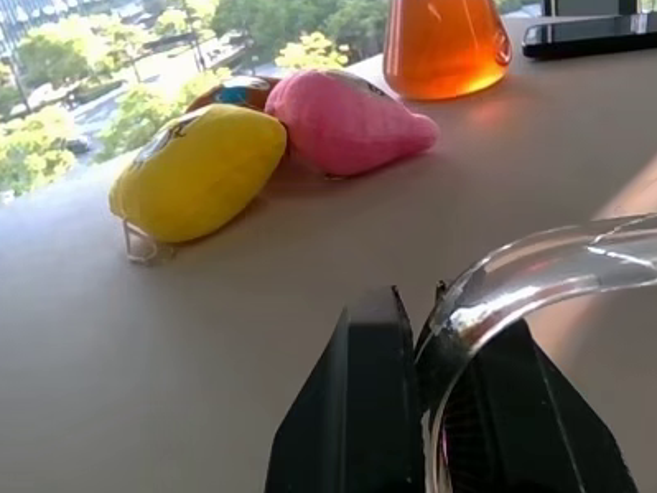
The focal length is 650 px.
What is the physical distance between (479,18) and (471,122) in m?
0.092

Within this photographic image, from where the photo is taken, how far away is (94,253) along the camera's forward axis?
388 millimetres

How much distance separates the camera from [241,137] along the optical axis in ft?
1.177

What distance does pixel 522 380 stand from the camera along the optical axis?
2.79 inches

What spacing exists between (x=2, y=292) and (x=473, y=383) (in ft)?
1.182

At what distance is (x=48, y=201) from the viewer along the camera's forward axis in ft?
1.643

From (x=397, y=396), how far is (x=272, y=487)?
16 millimetres

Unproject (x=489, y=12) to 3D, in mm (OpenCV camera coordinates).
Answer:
(119, -172, 484)

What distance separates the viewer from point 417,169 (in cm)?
39.1

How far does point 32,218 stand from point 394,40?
0.963 ft

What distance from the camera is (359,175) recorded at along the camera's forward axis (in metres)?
0.400

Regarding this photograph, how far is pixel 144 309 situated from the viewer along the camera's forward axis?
1.037 feet

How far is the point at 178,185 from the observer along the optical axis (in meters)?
0.346

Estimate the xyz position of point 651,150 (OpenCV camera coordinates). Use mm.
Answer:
(172, -51, 345)

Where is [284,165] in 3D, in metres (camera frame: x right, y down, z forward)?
(-0.027, -0.050, 0.419)

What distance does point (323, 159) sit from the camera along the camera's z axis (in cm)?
38.7

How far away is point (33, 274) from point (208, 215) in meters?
0.113

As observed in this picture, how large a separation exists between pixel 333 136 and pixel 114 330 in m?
0.163
